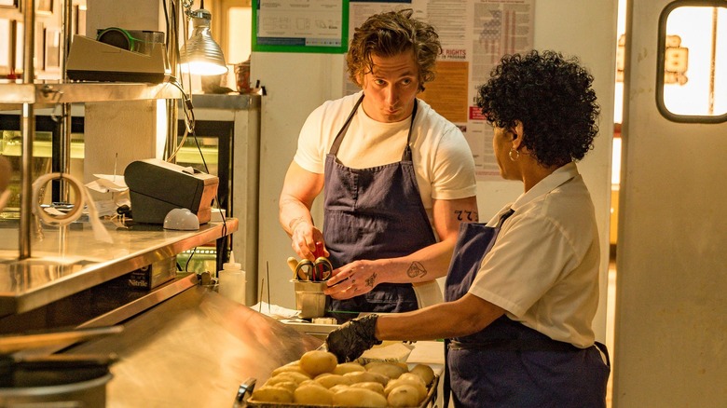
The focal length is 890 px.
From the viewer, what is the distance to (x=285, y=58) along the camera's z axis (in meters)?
4.50

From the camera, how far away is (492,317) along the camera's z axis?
2072 mm

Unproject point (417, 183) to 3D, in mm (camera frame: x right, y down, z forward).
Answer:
(183, -71, 3039)

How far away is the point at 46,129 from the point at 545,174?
11.2 ft

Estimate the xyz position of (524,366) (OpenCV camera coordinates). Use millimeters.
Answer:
(378, 383, 2100)

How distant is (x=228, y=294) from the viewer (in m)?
2.77

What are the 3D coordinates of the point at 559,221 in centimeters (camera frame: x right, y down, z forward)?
(45, 4, 207)

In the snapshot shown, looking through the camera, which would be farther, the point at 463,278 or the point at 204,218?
the point at 204,218

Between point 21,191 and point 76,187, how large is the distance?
0.67 feet

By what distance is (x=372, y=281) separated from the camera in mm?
2834

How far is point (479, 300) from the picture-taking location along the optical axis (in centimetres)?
207

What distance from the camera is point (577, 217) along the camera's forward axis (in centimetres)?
209

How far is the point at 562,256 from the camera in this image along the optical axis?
2.04m

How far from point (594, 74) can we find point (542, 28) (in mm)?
331

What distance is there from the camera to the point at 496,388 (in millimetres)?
2105

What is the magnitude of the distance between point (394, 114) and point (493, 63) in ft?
4.58

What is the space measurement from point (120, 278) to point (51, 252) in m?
0.38

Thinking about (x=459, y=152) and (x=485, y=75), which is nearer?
(x=459, y=152)

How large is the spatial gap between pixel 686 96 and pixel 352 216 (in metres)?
1.41

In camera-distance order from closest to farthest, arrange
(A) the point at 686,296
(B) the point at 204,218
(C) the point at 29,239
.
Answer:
(C) the point at 29,239 → (B) the point at 204,218 → (A) the point at 686,296

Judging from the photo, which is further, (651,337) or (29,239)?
(651,337)

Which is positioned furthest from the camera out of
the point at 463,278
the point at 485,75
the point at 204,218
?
the point at 485,75

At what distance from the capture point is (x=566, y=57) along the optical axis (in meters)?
4.25
